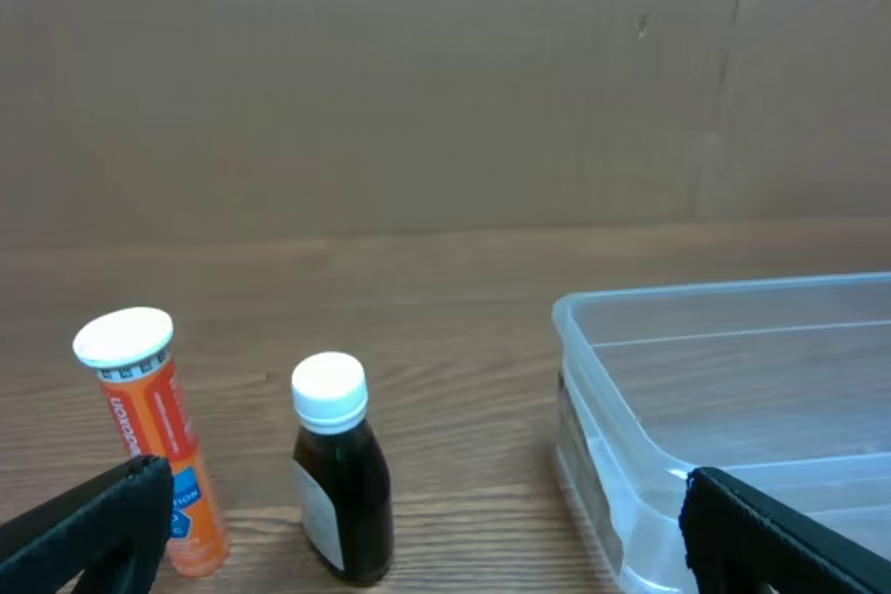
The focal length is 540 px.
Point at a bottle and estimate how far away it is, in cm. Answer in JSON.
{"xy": [337, 456], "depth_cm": 21.8}
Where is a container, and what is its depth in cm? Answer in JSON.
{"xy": [121, 345], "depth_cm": 19.5}
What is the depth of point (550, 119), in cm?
57.4
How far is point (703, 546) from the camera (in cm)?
8.9
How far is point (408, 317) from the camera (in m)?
0.461
